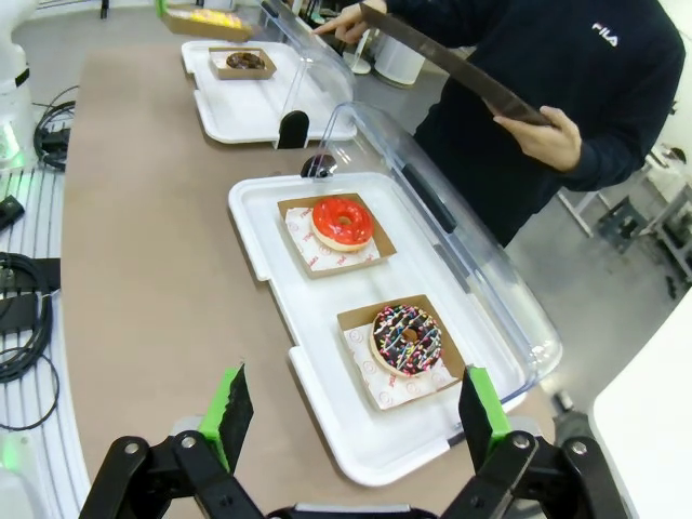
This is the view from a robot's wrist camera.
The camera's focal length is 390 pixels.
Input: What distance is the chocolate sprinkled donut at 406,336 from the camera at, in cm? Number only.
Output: 47.3
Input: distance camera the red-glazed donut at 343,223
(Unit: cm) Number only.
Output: 57.0
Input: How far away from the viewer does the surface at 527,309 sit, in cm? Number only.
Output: 35.7
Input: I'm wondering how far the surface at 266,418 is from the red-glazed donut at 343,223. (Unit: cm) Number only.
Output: 29.8
